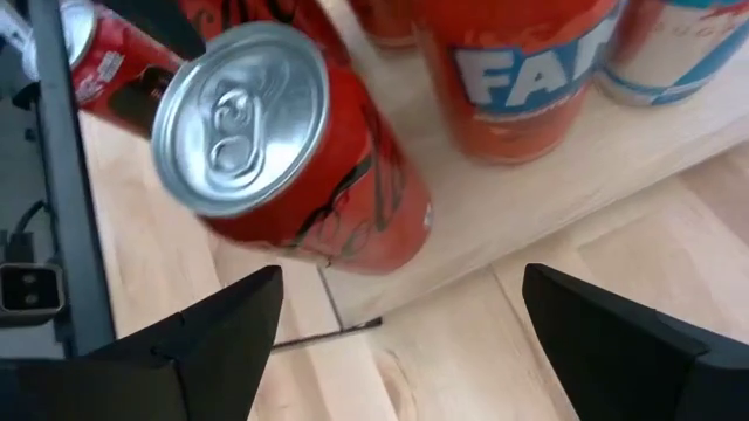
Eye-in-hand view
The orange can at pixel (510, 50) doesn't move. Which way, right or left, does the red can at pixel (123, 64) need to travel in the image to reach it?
Right

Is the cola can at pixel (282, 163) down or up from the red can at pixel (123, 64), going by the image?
Down

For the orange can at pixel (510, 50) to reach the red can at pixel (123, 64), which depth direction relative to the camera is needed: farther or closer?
Farther

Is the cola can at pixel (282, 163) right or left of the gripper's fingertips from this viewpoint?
Left

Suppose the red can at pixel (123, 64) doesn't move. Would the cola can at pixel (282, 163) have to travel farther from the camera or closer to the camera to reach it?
Farther

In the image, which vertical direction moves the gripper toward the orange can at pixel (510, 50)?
Up

